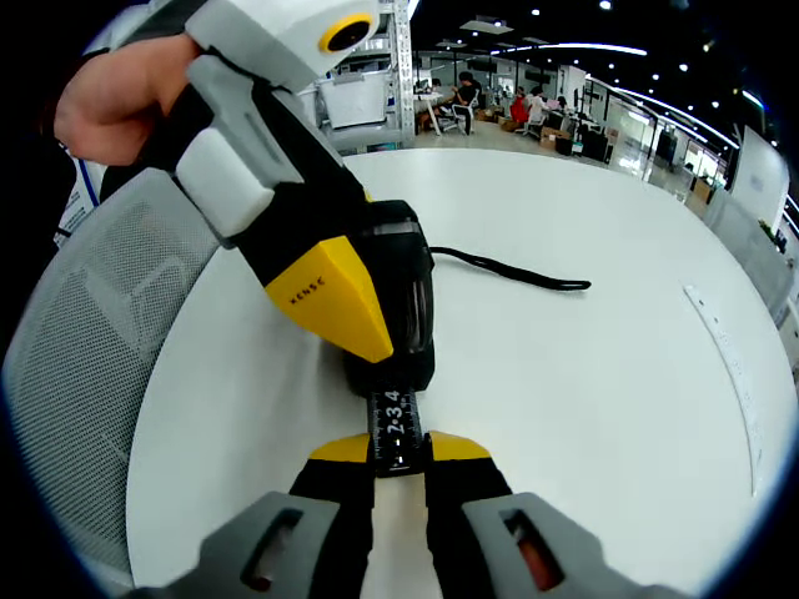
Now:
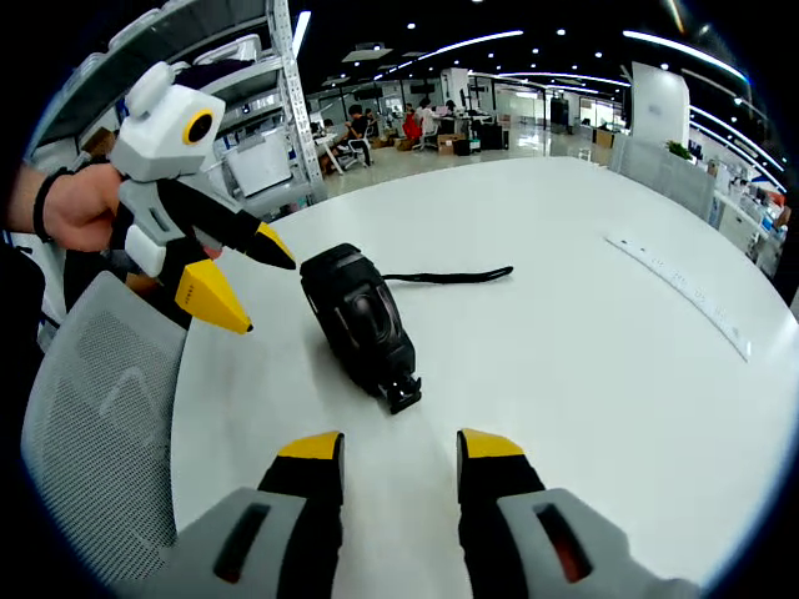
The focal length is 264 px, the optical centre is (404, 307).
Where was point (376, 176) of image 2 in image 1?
[472, 146]
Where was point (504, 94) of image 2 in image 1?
[617, 109]
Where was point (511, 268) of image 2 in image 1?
[587, 284]
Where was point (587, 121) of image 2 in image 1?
[690, 166]
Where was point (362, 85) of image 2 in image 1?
[477, 56]
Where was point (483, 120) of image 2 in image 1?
[591, 127]
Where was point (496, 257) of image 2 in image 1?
[574, 267]
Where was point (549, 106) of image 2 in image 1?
[658, 137]
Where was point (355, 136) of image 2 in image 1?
[460, 102]
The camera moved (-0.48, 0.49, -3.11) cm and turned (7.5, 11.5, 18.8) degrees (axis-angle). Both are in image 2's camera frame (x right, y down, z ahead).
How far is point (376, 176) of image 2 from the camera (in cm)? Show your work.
Match in image 1: (472, 146)
Lens distortion: too large to triangulate
Depth by eye ≈ 319.2 cm
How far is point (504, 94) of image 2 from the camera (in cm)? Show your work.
Match in image 1: (617, 109)
Lens distortion: too large to triangulate
Depth by eye ≈ 379.2 cm
